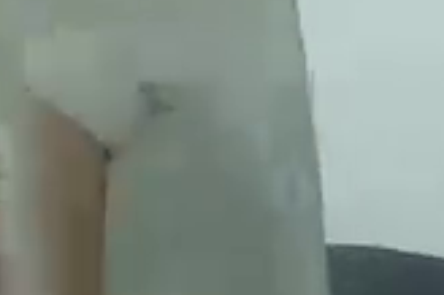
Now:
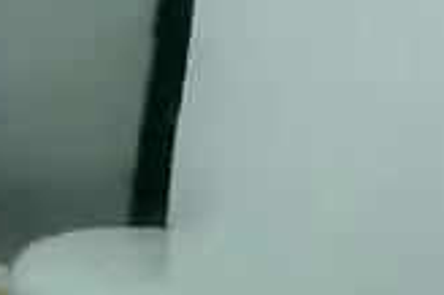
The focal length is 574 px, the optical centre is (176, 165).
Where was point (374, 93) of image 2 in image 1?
out of view
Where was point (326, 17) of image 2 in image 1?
out of view
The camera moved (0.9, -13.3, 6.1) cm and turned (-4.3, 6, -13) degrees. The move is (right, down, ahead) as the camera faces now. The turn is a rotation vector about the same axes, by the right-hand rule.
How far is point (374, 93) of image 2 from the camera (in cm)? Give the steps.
In image 1: out of view, so can't triangulate
Depth by eye: about 62.9 cm
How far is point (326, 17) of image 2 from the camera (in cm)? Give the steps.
In image 1: out of view, so can't triangulate
Depth by eye: about 69.8 cm
